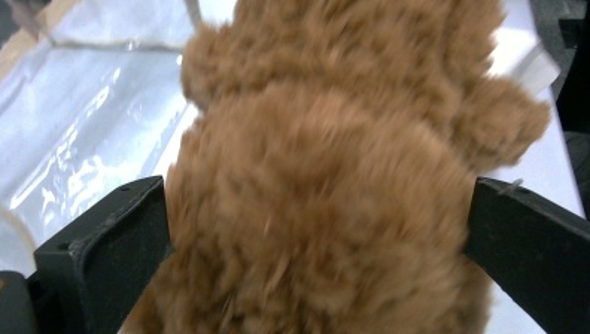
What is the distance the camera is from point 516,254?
71 millimetres

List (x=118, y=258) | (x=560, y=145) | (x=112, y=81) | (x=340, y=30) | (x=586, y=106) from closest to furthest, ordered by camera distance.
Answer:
1. (x=118, y=258)
2. (x=340, y=30)
3. (x=560, y=145)
4. (x=112, y=81)
5. (x=586, y=106)

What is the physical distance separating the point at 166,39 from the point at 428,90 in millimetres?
302

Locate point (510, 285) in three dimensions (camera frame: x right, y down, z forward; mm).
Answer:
(48, 26, 73)

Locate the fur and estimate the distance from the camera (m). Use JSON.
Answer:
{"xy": [330, 173], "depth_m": 0.078}

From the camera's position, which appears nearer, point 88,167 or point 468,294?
point 468,294

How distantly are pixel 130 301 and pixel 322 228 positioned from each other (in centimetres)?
4.5

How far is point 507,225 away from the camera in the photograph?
2.87 inches

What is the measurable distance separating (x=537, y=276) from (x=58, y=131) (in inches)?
13.33

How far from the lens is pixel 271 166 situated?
0.079 meters

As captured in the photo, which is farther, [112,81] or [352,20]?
[112,81]

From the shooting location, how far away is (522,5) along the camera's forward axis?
30.1cm

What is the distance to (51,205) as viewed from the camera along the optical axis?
239 millimetres

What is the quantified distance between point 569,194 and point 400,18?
0.179 metres

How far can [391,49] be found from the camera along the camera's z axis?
9.9cm

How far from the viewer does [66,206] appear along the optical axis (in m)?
0.237

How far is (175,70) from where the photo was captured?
11.99 inches

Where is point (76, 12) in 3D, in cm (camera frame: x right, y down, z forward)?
(-26.0, -18.4, 37.6)
